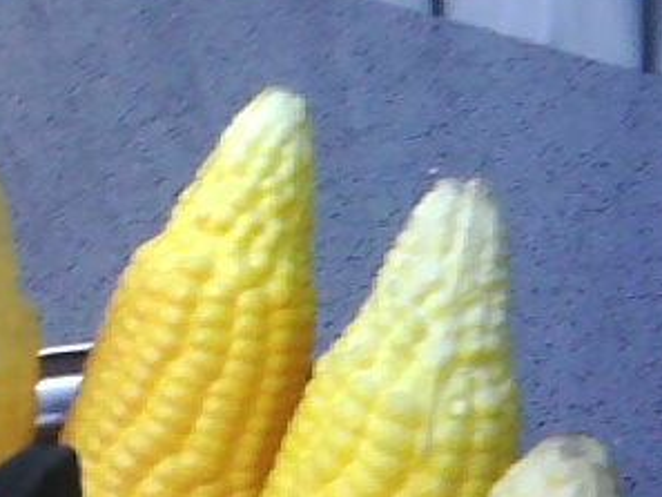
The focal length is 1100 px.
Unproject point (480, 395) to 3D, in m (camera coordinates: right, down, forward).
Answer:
(0.025, 0.025, 0.186)

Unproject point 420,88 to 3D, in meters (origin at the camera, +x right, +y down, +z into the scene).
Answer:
(0.045, -0.080, 0.551)

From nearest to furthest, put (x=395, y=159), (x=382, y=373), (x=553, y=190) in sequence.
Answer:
(x=382, y=373), (x=553, y=190), (x=395, y=159)

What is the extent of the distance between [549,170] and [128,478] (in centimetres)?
31.3

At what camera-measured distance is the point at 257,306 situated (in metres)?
0.21

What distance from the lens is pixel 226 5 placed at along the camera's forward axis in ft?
2.10

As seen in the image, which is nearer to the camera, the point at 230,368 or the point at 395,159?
the point at 230,368

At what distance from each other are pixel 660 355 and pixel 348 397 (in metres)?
0.24

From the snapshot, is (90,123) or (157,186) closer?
(157,186)

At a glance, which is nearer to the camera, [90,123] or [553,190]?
[553,190]

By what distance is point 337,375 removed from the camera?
0.19 meters

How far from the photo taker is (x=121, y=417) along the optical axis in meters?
0.21

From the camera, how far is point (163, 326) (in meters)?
0.21

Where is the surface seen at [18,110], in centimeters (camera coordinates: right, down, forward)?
(-16.1, -7.2, 59.7)

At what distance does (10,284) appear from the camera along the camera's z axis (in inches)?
7.97

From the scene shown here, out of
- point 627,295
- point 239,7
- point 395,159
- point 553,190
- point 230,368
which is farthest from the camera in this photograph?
point 239,7

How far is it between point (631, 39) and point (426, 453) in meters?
0.37

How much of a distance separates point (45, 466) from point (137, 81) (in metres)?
0.51

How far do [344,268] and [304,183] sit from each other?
9.79 inches

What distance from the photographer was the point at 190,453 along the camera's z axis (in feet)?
0.69

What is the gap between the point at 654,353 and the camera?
1.308 feet

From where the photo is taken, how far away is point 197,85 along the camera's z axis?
58.9 centimetres
